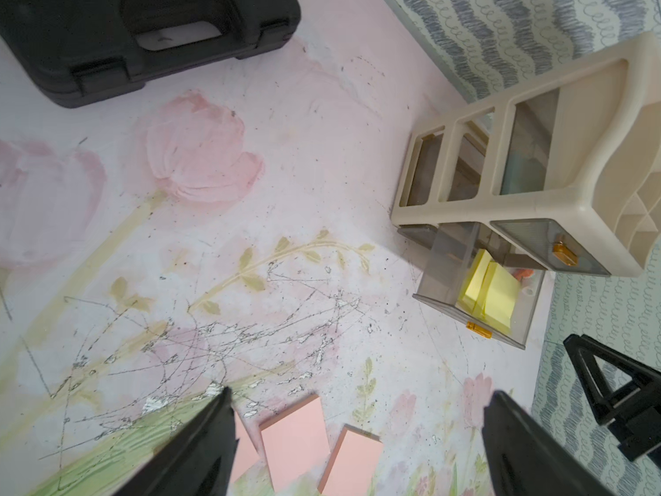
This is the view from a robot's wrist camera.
the black case at pixel (66, 28) left-right relation to gripper: Left.
the black case at pixel (66, 28) offset above or below gripper aim (wrist camera): Up: 12.0 cm.
the black case at pixel (66, 28) approach depth from the gripper tips: 18.2 cm.
